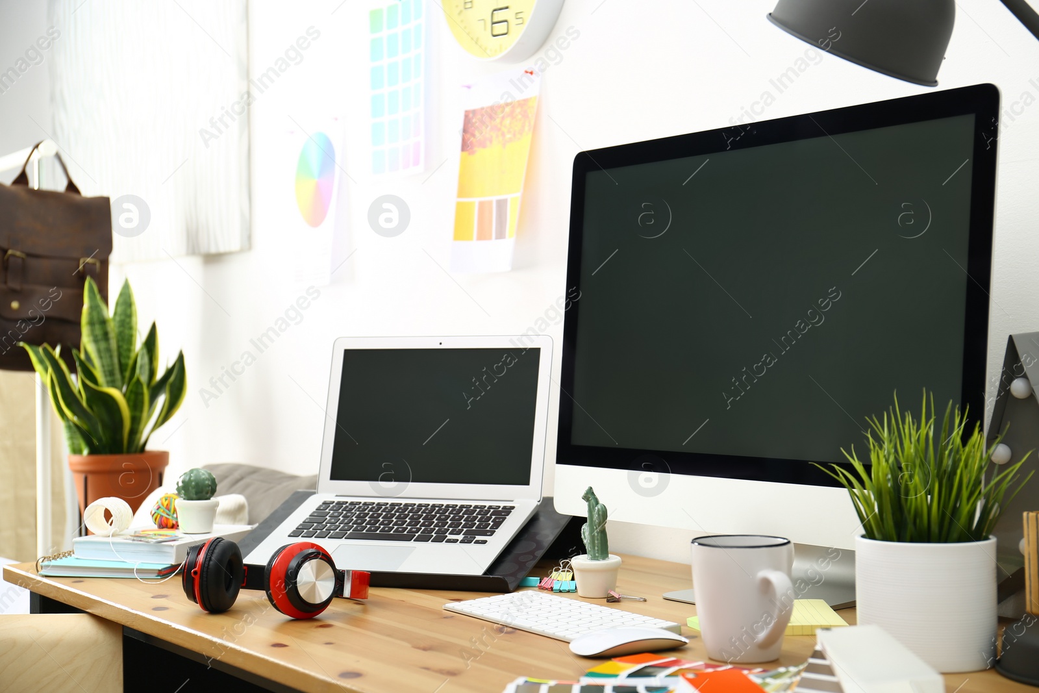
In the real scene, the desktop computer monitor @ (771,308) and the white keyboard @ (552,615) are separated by 0.39 m, point to point.
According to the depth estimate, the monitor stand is 1.36 m from the camera.
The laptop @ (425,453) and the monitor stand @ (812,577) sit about 0.54 m from each other.
